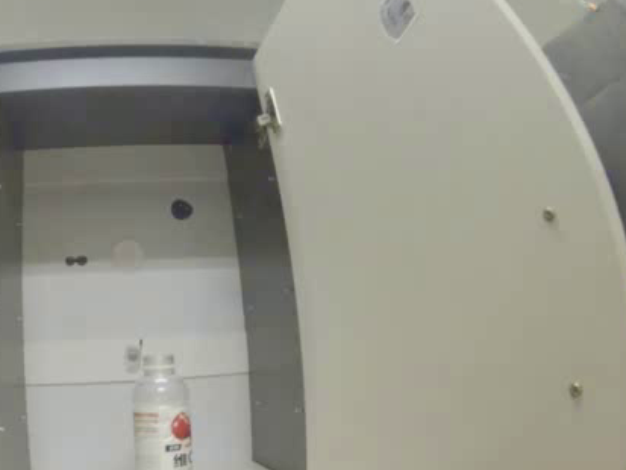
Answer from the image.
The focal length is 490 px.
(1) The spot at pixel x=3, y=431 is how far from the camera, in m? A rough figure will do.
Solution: Estimated at 0.45 metres.
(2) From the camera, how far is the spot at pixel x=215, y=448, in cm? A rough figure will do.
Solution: About 71 centimetres.
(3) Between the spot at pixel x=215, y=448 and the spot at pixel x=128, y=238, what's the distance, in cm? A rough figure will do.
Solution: 43 centimetres or so.
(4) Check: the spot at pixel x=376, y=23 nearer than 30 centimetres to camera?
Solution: no
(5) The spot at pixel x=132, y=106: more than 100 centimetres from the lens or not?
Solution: no
